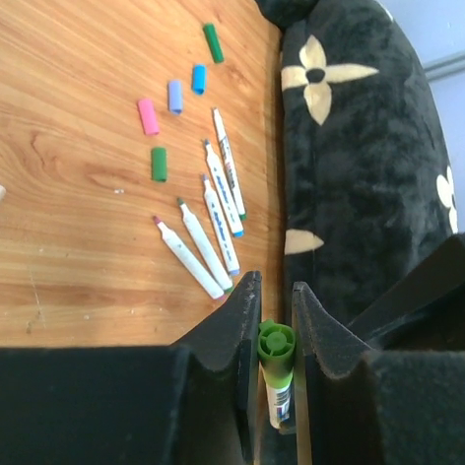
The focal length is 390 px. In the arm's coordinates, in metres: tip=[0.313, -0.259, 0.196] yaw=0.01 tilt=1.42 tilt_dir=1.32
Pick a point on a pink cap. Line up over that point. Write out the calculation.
Pink cap: pixel (146, 105)
Going straight down, the gripper lands at: (24, 322)
Error right in the picture ≈ 0.043 m
Error up in the picture ≈ 0.199 m
Picture right, in the arm's axes = (cos(yaw), sin(yaw)) = (cos(0.01), sin(0.01)) = (1.000, 0.010)
Picture up, in the arm's axes = (-sin(yaw), cos(yaw)) = (-0.010, 1.000)
Move = error right × picture right + error up × picture up = 0.043 × (1.000, 0.010) + 0.199 × (-0.010, 1.000) = (0.041, 0.199) m
Target = tip + move = (0.313, -0.259) + (0.041, 0.199) = (0.354, -0.060) m
Length of the move = √(0.041² + 0.199²) = 0.203 m
Lined up already (within 0.02 m)? 0.203 ≥ 0.02, so no
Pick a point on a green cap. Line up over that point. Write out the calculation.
Green cap: pixel (277, 337)
Going straight down, the gripper lands at: (24, 322)
Error right in the picture ≈ -0.016 m (measured in the arm's xy plane; from this camera angle, the point appears right of the landing spot)
Error up in the picture ≈ -0.022 m
Picture right, in the arm's axes = (cos(yaw), sin(yaw)) = (cos(0.01), sin(0.01)) = (1.000, 0.010)
Picture up, in the arm's axes = (-sin(yaw), cos(yaw)) = (-0.010, 1.000)
Move = error right × picture right + error up × picture up = -0.016 × (1.000, 0.010) + (-0.022) × (-0.010, 1.000) = (-0.016, -0.022) m
Target = tip + move = (0.313, -0.259) + (-0.016, -0.022) = (0.297, -0.281) m
Length of the move = √((-0.016)² + (-0.022)²) = 0.027 m
Lined up already (within 0.02 m)? 0.027 ≥ 0.02, so no
